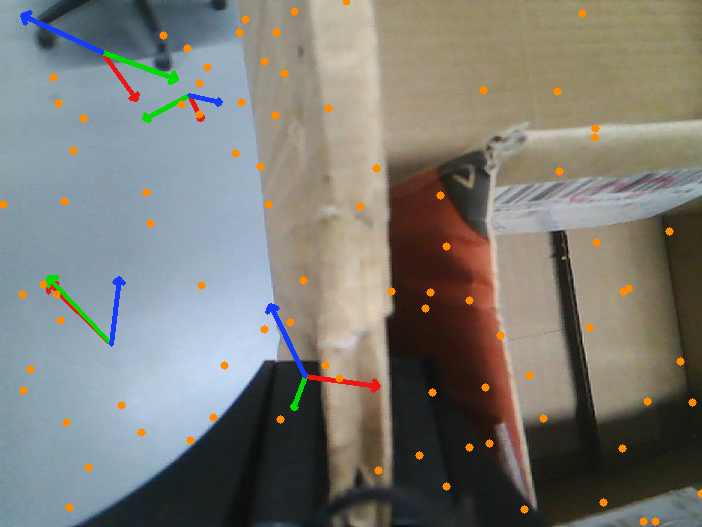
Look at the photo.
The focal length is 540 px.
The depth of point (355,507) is 8 cm.
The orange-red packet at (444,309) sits 15 cm from the camera.
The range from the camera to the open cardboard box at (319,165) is 10 cm.
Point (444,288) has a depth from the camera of 15 cm.
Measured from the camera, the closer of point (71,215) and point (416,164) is point (416,164).
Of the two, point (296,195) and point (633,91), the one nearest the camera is point (296,195).
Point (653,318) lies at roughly 31 cm from the camera.
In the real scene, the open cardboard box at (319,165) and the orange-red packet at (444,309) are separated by 7 cm, point to point.
